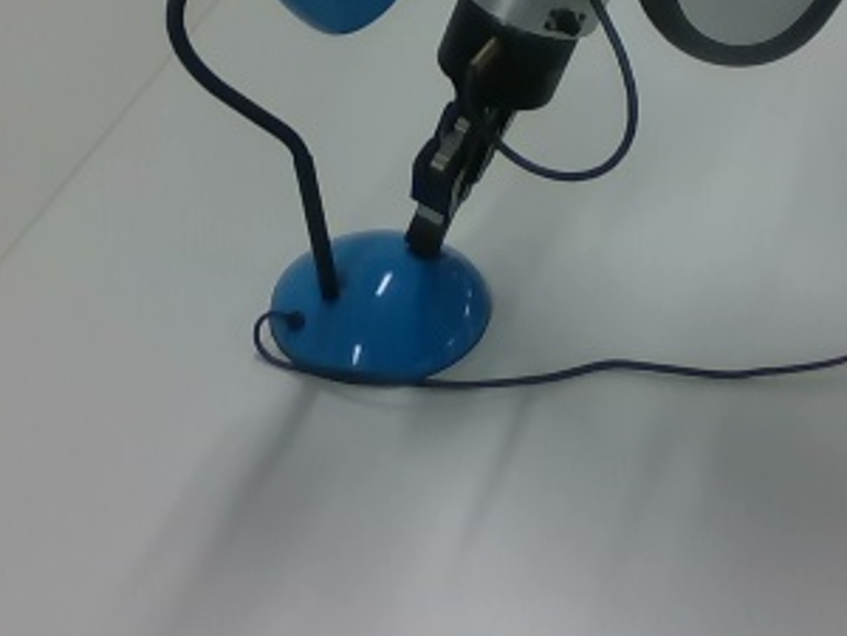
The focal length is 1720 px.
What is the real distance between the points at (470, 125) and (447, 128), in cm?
1.3
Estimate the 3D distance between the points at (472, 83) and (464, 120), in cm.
2.4
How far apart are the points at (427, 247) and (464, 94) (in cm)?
12.2
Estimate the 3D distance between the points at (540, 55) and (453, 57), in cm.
5.2
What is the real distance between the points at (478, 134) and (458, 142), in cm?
1.3
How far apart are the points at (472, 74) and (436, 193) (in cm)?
7.5
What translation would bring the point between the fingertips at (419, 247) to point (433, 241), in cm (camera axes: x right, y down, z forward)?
0.8, -0.4, -1.4
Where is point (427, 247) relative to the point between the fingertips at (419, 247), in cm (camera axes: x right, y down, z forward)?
0.5, -0.1, -1.7
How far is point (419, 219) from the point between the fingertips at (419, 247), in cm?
3.1
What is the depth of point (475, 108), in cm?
98.9
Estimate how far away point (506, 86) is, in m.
0.980
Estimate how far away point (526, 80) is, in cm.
97.9
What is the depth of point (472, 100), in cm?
98.8
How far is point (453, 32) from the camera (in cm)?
99.1
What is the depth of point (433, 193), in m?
1.008
